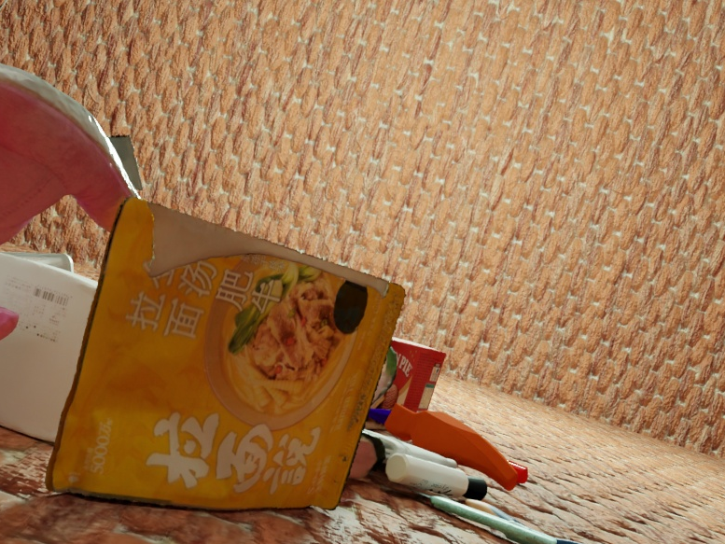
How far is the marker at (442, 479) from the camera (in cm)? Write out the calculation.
Opposite edges: (384, 464), (486, 493)
Actual span parallel to the image plane ≈ 9.1 cm
Apparent span = sqrt((486 - 384)^2 + (493 - 464)^2) = 106 px
Focal length ≈ 860 px
Depth = focal length * actual span / apparent span = 860 * 9.1 / 106 = 73.8 cm
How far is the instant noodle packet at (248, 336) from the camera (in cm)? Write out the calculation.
Opposite edges: (264, 239), (179, 506)
Actual span parallel to the image plane ≈ 16.9 cm
Apparent span = sqrt((264 - 179)^2 + (506 - 239)^2) = 280 px
Depth = focal length * actual span / apparent span = 860 * 16.9 / 280 = 51.9 cm
